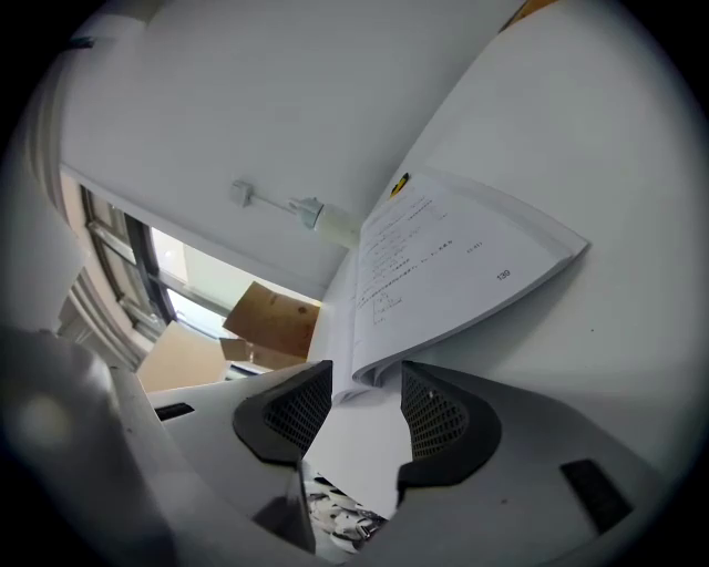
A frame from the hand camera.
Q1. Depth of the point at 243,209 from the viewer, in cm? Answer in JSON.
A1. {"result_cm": 58.3}

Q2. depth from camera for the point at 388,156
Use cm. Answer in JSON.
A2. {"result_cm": 48.5}

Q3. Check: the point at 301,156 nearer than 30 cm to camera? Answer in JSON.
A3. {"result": false}

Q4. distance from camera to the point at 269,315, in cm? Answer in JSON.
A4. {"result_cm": 77.7}

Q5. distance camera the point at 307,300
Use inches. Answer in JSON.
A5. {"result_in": 38.6}

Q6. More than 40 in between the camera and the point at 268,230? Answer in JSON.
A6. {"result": false}

